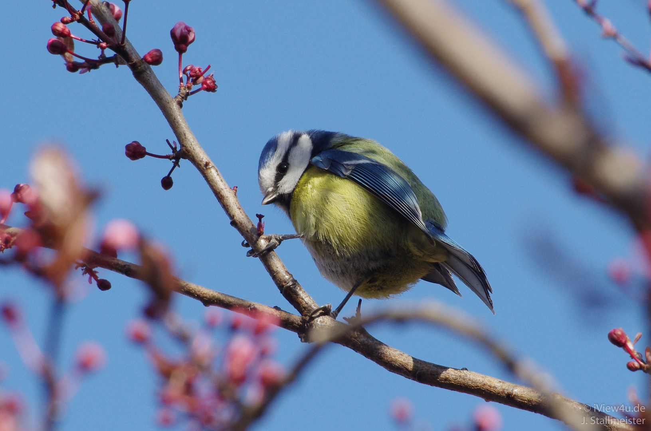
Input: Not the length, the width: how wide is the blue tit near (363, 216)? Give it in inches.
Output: 2.0
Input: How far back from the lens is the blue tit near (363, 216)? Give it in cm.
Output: 33.9
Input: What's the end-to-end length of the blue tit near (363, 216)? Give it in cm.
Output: 10.5
